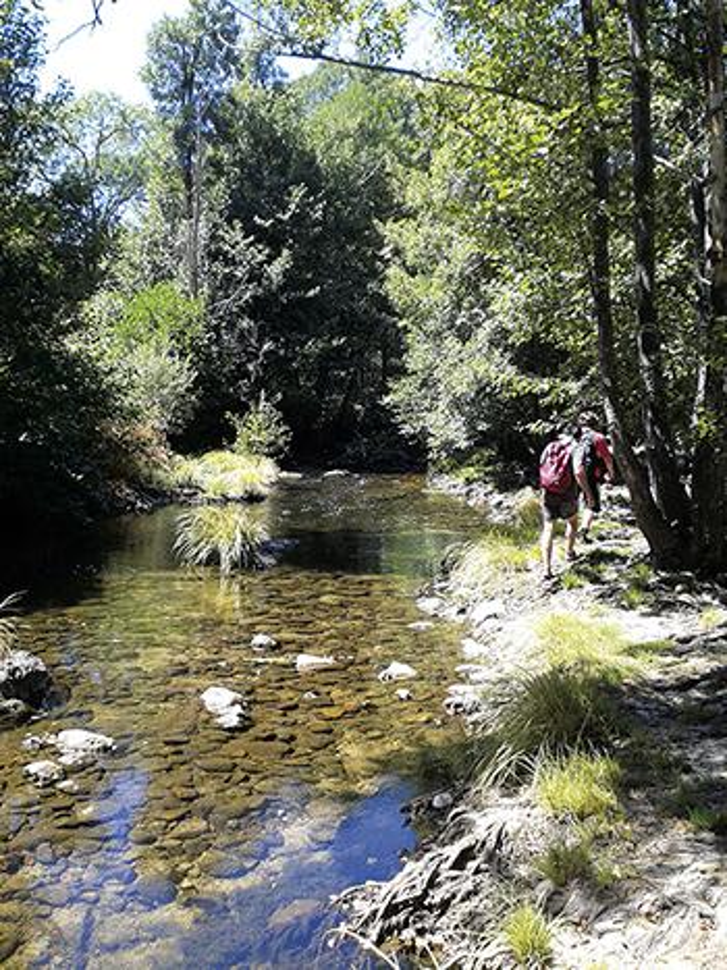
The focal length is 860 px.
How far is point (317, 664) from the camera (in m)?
7.99
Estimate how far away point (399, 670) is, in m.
7.67
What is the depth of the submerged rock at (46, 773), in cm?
559.0
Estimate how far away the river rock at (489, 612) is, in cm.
942.2
